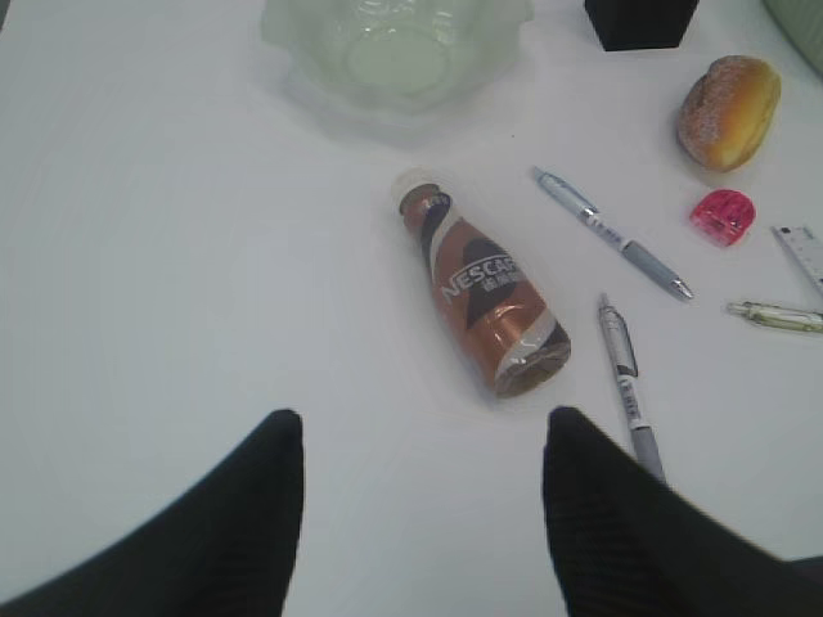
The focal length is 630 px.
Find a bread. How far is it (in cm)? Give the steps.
Position in the image: (727, 112)
Edge pixels: (702, 163), (754, 60)
Size in the image = sqrt((754 - 702)^2 + (163 - 60)^2) = 115 px
Real size: about 8.9 cm
Depth = focal length * real size / size in the image = 630 * 8.9 / 115 = 48.8 cm
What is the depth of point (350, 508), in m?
0.350
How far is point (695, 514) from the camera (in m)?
0.083
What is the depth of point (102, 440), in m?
0.365
